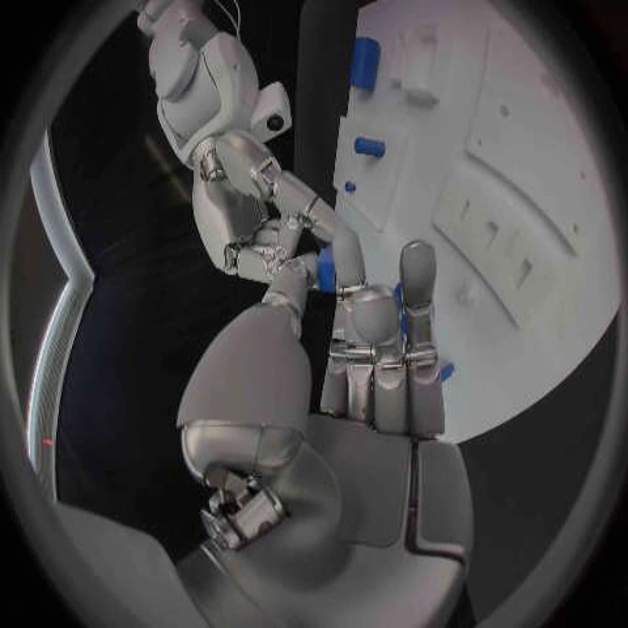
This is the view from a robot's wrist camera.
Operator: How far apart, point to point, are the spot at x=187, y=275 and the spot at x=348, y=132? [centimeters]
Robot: 108
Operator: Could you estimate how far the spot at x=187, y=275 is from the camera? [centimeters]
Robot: 90
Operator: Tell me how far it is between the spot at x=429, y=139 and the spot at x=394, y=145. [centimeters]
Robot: 5
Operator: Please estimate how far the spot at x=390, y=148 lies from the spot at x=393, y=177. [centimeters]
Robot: 3
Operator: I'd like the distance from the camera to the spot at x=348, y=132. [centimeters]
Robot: 23
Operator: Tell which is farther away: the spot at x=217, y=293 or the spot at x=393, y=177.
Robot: spot at x=217, y=293
